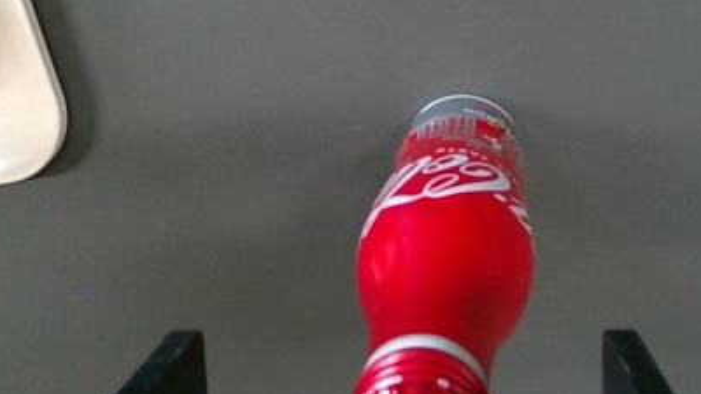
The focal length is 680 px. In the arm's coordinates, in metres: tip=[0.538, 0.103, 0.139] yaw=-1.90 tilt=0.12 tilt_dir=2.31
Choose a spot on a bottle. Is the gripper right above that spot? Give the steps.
Bottle: at (444, 251)
Spot straight below the gripper: (396, 343)
Gap right in the image ≈ 0.011 m
Gap up in the image ≈ 0.020 m
Image right, in the arm's axes = (cos(yaw), sin(yaw)) = (cos(-1.90), sin(-1.90)) = (-0.323, -0.946)
Image up, in the arm's axes = (-sin(yaw), cos(yaw)) = (0.946, -0.323)
Move = gap right · image right + gap up · image up = 0.011 · (-0.323, -0.946) + 0.020 · (0.946, -0.323) = (0.015, -0.017) m
Target = tip + move = (0.538, 0.103) + (0.015, -0.017) = (0.553, 0.086) m
Length of the move = √(0.015² + (-0.017)²) = 0.023 m
Lined up (within 0.02 m)? 0.023 ≥ 0.02, so no
